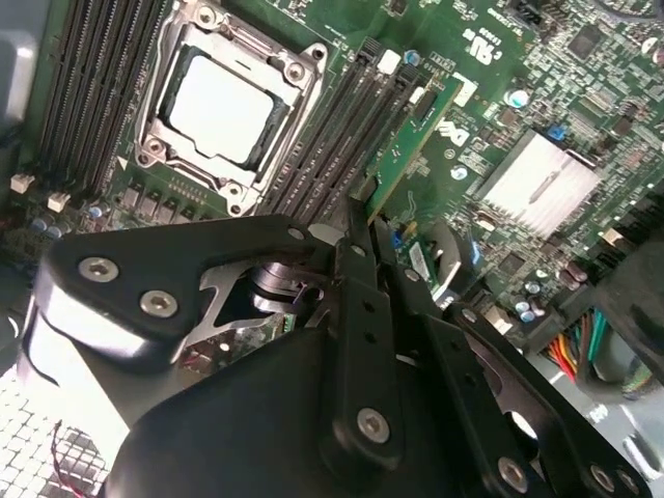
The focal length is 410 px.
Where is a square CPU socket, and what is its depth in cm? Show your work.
Position in the image: (224, 105)
Edge pixels: (179, 90), (258, 137)
Size in the image = √((258 − 179)² + (137 − 90)²) = 92 px
Actual size ≈ 4.4 cm
Distance = focal length × actual size ÷ size in the image = 410 × 4.4 ÷ 92 = 19.6 cm
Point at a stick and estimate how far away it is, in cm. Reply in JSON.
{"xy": [410, 144], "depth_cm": 15.6}
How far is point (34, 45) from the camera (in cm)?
19.7
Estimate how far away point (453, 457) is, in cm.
7.2
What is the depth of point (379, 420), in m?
0.066
